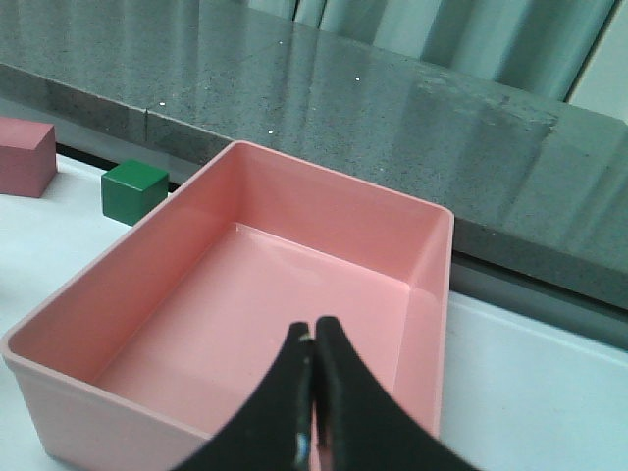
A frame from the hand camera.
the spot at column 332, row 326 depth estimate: 4.3 in
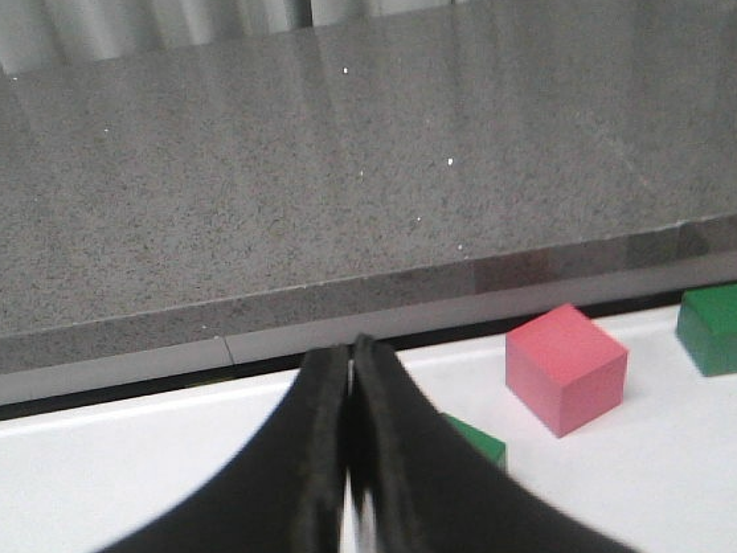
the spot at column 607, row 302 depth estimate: 22.4 in
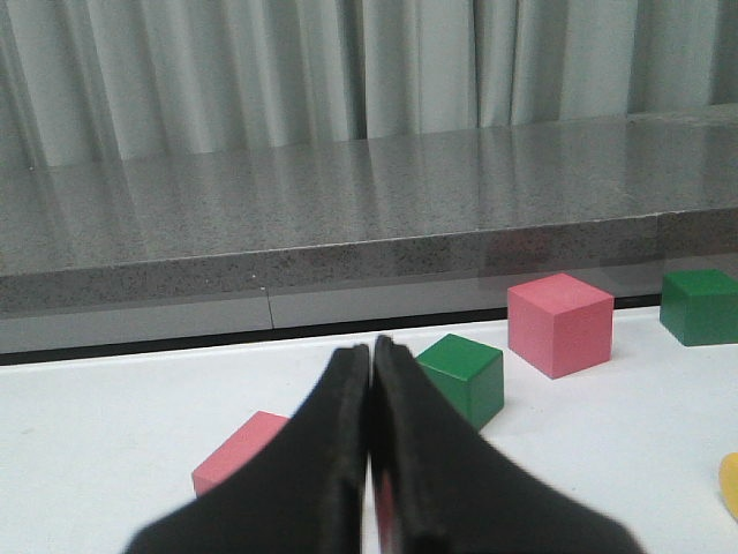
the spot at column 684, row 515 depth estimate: 13.0 in
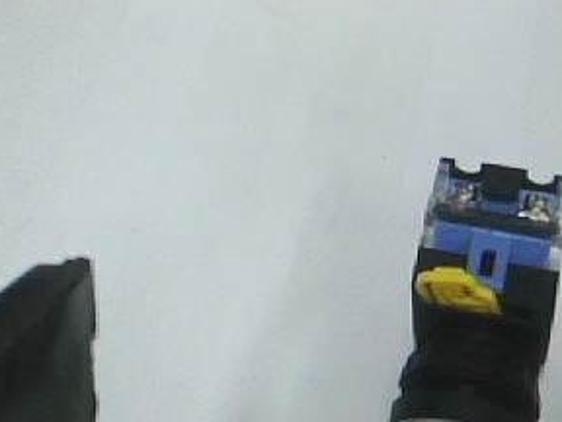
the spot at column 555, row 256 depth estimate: 7.9 in
